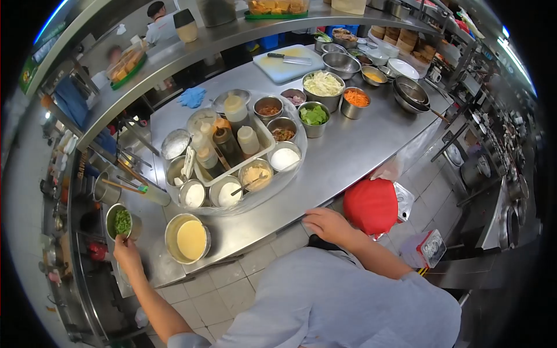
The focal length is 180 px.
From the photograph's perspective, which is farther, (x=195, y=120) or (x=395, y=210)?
(x=395, y=210)

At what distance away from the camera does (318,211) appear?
50.0 cm

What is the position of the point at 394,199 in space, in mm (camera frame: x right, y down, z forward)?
(805, 155, 1011)

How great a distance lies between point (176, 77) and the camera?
182.2 centimetres

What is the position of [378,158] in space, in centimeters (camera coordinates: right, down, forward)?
(46.7, -7.9, 71.1)

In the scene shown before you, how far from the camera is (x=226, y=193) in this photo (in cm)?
66.2

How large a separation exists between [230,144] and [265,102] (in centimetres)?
31.1

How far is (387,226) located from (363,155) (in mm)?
540

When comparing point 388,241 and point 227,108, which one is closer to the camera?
point 227,108

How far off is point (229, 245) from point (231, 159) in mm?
323

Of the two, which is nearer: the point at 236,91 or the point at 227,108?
the point at 227,108

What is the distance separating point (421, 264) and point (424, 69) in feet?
5.382

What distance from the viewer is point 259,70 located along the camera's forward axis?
1.000 meters

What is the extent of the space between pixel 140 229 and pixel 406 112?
1.394 meters

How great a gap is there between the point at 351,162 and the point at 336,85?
361 millimetres

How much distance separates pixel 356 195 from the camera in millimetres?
1026

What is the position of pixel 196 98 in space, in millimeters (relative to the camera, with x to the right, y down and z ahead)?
(-469, -466, 921)

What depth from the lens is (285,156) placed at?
0.667 m

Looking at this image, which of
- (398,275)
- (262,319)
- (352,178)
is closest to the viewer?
(262,319)

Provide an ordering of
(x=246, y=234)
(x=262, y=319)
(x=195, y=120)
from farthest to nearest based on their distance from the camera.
(x=195, y=120), (x=246, y=234), (x=262, y=319)

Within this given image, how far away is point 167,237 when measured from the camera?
0.535 m

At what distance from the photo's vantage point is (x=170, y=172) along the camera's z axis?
2.272 ft

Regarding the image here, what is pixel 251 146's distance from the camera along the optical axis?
0.647m
